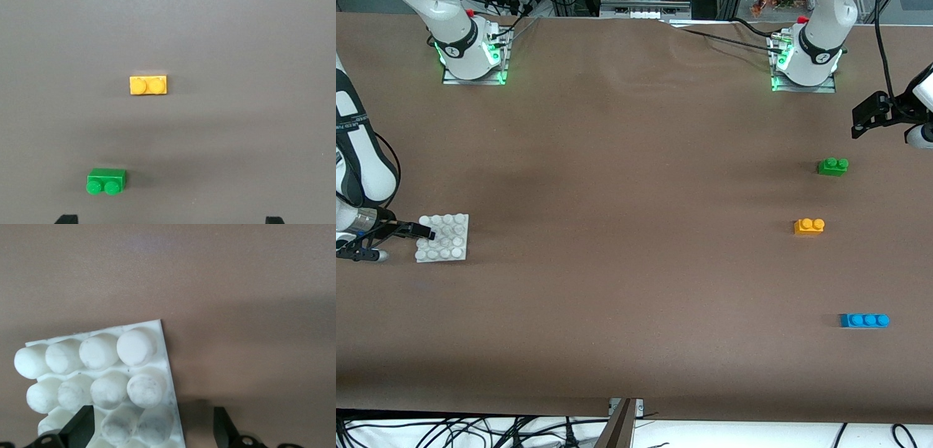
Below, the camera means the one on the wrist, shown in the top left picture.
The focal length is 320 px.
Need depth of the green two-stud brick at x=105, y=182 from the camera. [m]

0.571m

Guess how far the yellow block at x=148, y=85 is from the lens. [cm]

53.9cm

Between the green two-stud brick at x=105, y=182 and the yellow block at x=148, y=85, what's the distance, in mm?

196mm

